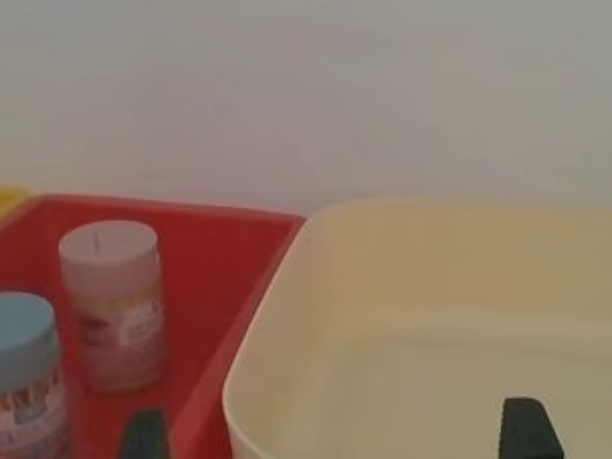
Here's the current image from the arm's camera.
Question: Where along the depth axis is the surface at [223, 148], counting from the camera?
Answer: 20.5 inches

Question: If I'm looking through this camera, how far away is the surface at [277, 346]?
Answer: 14.6 inches

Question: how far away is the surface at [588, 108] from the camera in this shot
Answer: 17.6 inches

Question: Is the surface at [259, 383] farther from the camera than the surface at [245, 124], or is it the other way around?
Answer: the surface at [245, 124]

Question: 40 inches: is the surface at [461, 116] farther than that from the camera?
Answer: no

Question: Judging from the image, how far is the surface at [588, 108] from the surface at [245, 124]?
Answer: 8.1 inches

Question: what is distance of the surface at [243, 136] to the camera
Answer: 20.1 inches

